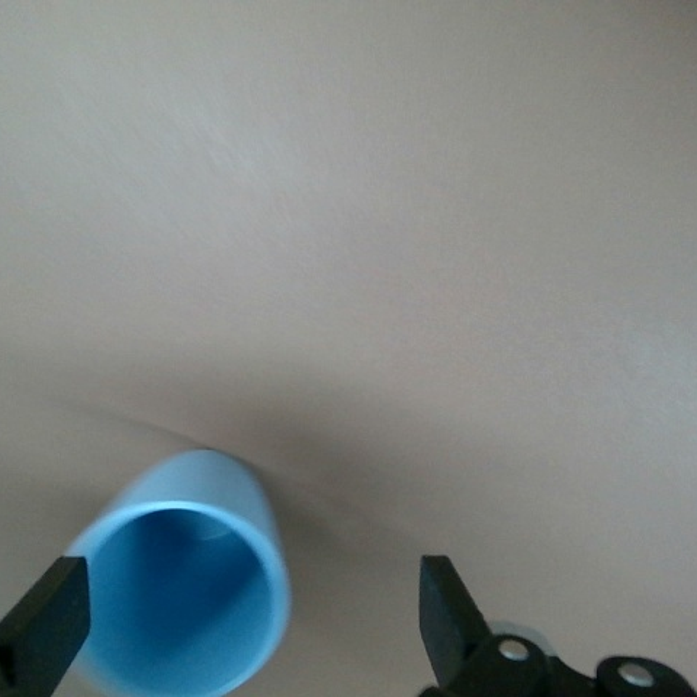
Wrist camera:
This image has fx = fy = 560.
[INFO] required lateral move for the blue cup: Left.
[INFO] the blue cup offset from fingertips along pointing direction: 122 millimetres.
